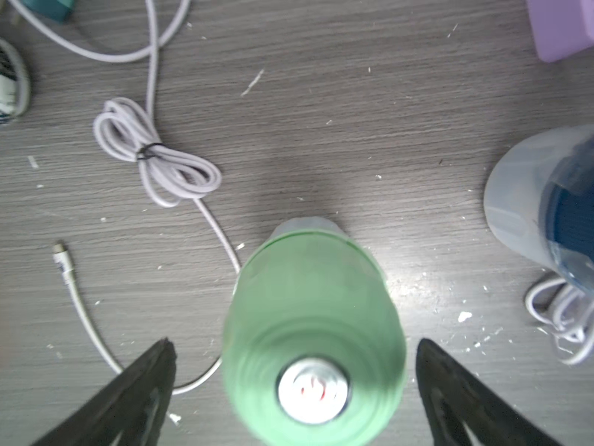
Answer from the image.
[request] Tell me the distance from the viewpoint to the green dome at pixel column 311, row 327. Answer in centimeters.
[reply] 8.8
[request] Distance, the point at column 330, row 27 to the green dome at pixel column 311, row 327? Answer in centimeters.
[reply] 18.0
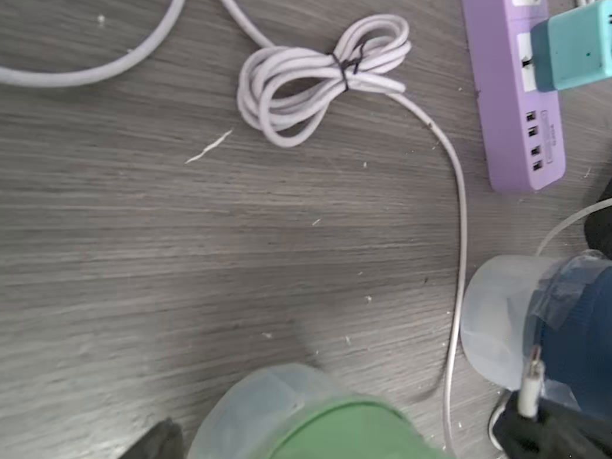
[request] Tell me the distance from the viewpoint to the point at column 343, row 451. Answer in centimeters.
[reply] 11.7
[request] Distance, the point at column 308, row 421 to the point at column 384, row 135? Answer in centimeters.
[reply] 14.9
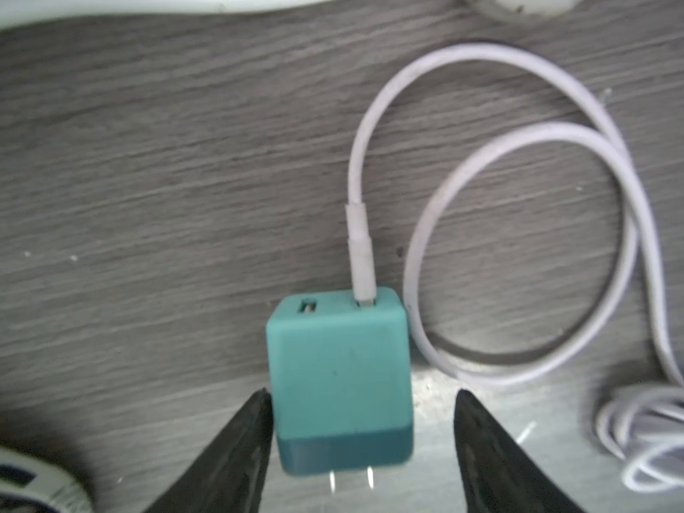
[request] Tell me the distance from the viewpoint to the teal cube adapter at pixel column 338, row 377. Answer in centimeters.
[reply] 7.4
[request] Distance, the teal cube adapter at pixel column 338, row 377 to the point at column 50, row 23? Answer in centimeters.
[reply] 12.3
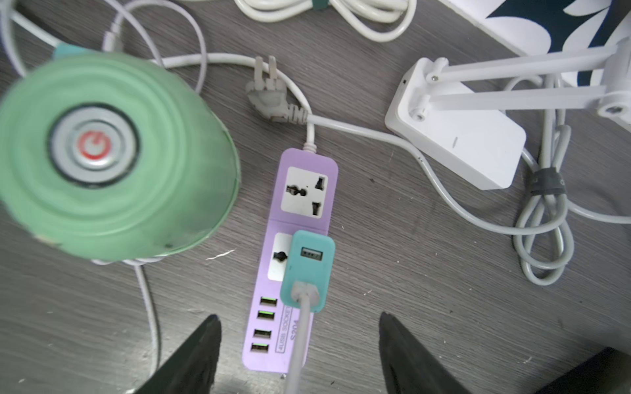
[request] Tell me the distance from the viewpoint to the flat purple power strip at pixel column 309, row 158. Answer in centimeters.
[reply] 17.2
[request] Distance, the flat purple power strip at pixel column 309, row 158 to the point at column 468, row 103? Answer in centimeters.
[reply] 13.6
